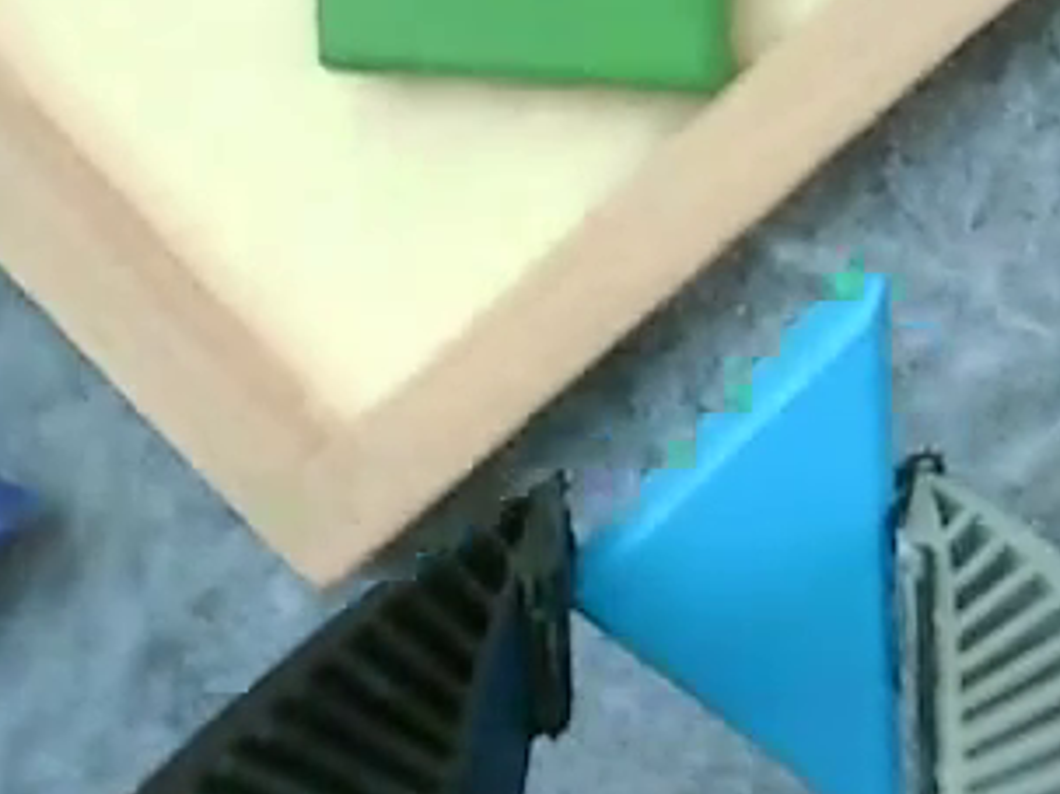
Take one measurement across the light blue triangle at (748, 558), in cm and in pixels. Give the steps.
Actual size: about 2.4 cm
Edges: (578, 562), (889, 555)
Apparent size = sqrt((889 - 578)^2 + (562 - 555)^2) = 311 px
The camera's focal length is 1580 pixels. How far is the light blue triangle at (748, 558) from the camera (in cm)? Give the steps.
Depth = focal length * actual size / apparent size = 1580 * 2.4 / 311 = 12.2 cm
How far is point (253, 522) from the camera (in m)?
0.15
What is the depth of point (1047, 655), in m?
0.10
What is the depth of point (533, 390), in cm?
14.5
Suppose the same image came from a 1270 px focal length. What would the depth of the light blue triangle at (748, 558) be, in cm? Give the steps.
Depth = focal length * actual size / apparent size = 1270 * 2.4 / 311 = 9.8 cm
